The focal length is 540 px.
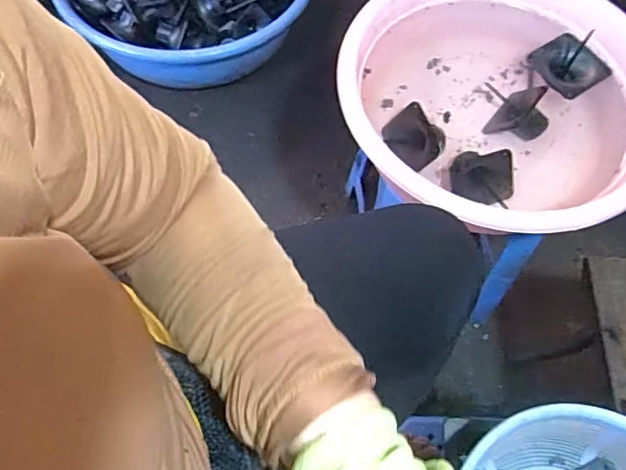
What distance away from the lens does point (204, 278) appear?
294mm

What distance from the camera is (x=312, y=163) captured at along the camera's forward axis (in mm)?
1366

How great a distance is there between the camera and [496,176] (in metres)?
0.74

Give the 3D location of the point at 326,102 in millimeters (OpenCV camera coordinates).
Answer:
(36, -341, 1394)

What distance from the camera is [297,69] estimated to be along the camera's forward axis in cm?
143.7

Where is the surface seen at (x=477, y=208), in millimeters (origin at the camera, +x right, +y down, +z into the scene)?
(192, -32, 637)

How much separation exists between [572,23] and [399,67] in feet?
0.85

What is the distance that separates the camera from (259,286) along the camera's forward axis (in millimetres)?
287

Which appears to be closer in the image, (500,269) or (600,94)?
(600,94)

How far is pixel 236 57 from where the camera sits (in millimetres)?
1252

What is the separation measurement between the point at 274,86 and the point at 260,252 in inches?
48.37

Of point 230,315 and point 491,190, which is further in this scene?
point 491,190

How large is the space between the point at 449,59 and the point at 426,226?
16.57 inches

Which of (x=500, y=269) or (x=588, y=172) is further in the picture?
(x=500, y=269)

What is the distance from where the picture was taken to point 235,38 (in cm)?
121.5

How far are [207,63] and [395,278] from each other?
0.88 meters

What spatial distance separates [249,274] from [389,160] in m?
0.40

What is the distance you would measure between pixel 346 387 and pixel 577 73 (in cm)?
73.5

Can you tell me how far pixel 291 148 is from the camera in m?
1.41

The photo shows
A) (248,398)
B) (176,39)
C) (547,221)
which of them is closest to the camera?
(248,398)

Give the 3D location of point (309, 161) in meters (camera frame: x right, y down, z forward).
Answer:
(-0.008, -0.187, 1.375)

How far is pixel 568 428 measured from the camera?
57.1cm

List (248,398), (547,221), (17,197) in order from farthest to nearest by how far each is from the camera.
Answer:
(547,221)
(248,398)
(17,197)
